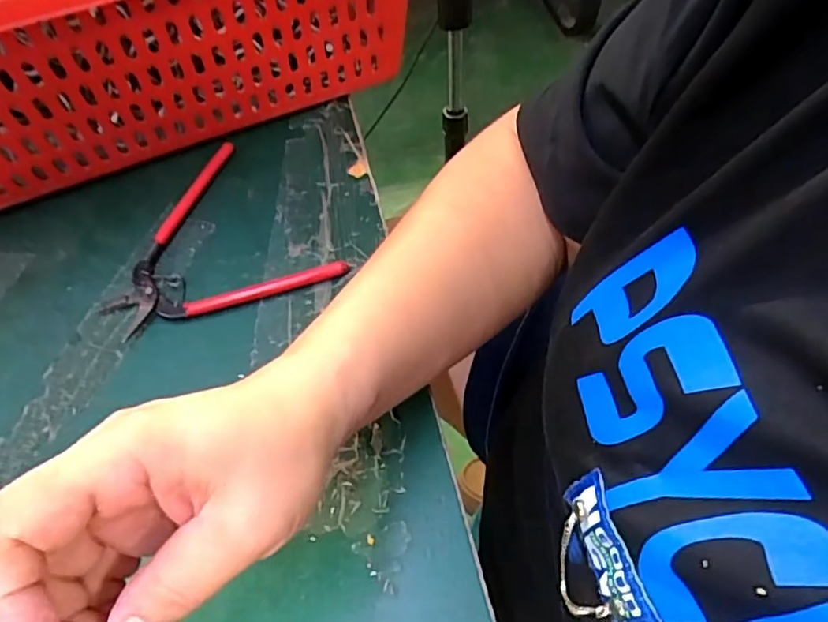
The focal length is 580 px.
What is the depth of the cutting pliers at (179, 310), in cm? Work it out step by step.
Edges: (100, 312), (349, 266)
Real size parallel to the image plane ≈ 17.2 cm
Size in the image = √((349 − 100)² + (312 − 266)²) = 253 px
Distance from the camera = focal length × real size ÷ size in the image = 580 × 17.2 ÷ 253 = 39.4 cm
